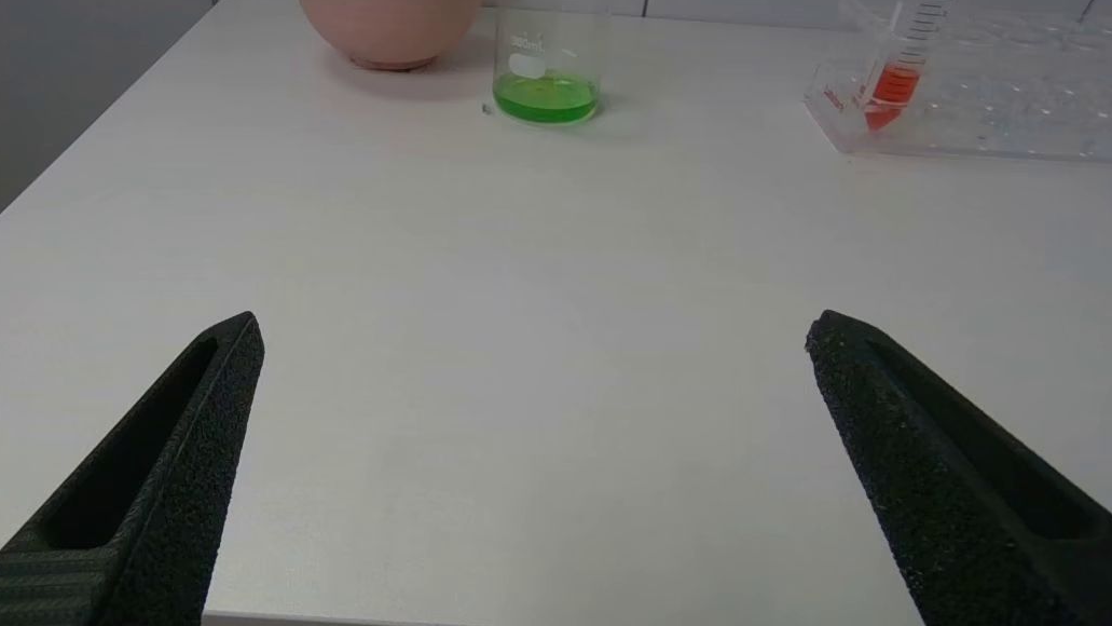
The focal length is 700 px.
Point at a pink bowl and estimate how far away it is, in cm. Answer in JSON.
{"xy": [389, 15], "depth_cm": 47.3}
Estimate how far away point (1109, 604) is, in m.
0.07
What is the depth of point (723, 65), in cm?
55.3
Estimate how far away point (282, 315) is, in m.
0.32
